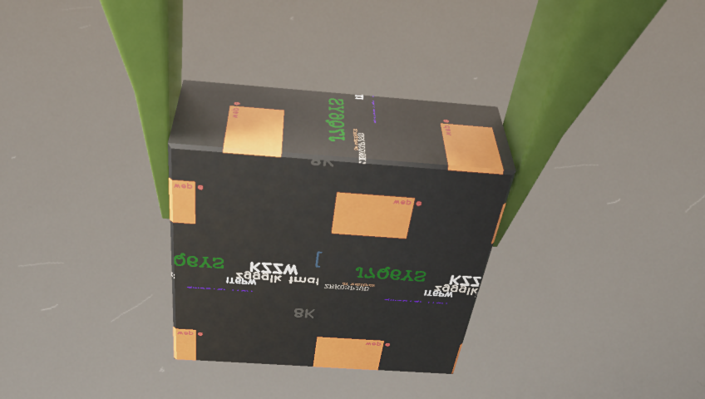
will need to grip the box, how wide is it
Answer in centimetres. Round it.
8 cm.
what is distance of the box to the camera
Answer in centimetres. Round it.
20 cm.
